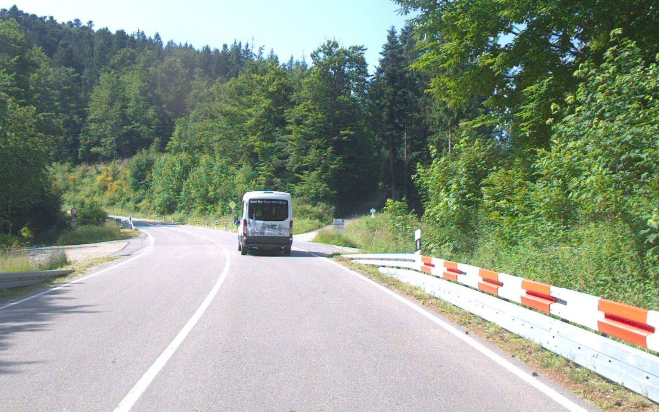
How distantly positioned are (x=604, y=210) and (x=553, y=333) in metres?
4.60

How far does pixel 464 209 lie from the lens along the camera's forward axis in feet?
61.2

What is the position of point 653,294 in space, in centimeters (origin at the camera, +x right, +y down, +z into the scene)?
(449, 117, 992)

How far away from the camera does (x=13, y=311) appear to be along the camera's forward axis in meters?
11.5

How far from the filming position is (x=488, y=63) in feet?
59.3

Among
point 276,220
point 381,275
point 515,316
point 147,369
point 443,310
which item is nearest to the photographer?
point 147,369

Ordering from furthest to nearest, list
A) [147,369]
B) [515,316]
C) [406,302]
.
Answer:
[406,302]
[515,316]
[147,369]

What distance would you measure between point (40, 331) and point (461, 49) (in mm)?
12516

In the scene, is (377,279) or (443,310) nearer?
(443,310)

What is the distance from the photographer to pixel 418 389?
6.23 m

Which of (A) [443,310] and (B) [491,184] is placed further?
(B) [491,184]

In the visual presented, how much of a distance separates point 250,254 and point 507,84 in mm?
12225

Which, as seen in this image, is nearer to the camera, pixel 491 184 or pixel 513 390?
pixel 513 390

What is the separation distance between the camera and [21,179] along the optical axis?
55.5 meters

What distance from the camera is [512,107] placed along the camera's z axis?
21.1m

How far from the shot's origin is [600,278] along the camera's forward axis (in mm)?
10111

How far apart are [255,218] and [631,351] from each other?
20.0 metres

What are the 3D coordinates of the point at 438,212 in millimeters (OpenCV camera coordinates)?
(3048, 170, 19880)

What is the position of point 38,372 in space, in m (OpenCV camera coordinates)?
(-2.96, 1.62, 7.02)

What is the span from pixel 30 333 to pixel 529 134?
12.4m

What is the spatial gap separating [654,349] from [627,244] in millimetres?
4524

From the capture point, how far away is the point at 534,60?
18.4 m

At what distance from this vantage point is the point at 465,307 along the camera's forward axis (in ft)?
37.9
